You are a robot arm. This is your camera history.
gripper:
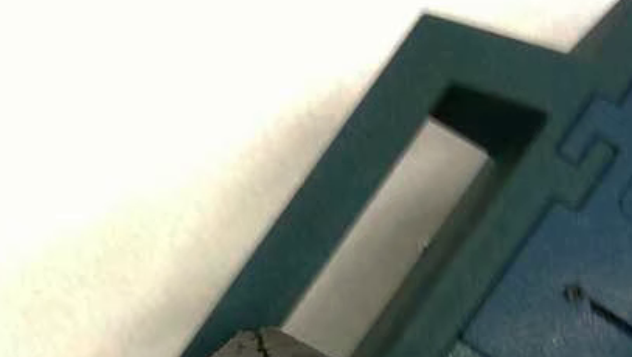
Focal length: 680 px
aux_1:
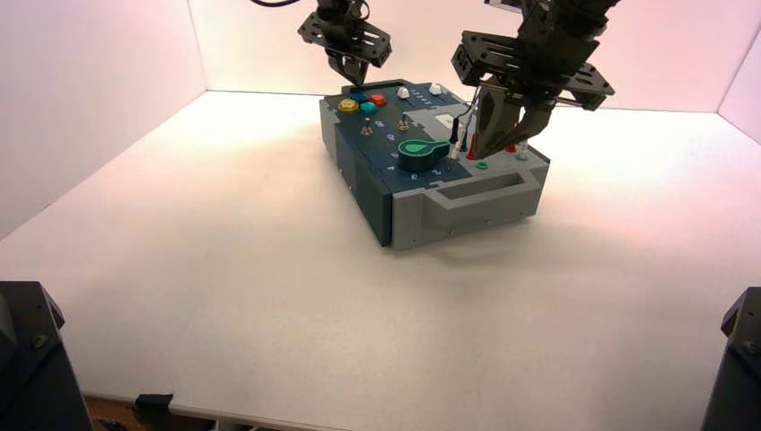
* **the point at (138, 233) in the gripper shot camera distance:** 0.241 metres
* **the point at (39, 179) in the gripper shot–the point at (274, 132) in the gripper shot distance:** 0.091 metres
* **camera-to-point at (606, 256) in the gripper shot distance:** 0.158 metres
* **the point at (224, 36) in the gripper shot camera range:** 0.258 metres
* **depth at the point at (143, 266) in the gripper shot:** 0.239 metres
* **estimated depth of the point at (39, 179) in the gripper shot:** 0.245 metres
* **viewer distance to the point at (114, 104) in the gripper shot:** 0.251 metres
